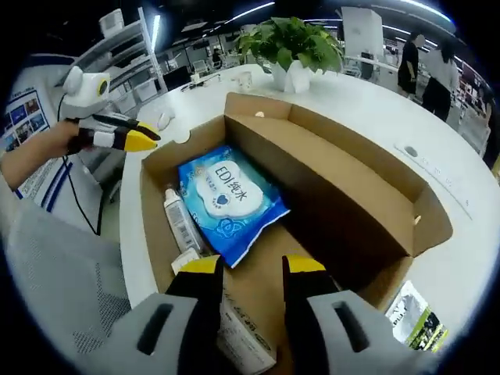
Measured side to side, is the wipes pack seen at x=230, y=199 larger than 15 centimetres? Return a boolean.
False
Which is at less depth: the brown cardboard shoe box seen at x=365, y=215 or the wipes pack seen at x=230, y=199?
The brown cardboard shoe box sits closer.
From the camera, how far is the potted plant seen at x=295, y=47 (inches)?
Roughly 14.1 inches.
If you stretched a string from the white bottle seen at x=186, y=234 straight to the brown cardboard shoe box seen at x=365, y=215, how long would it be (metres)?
That's roughly 0.181 metres.
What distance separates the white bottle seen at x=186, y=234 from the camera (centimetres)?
17.7 centimetres.
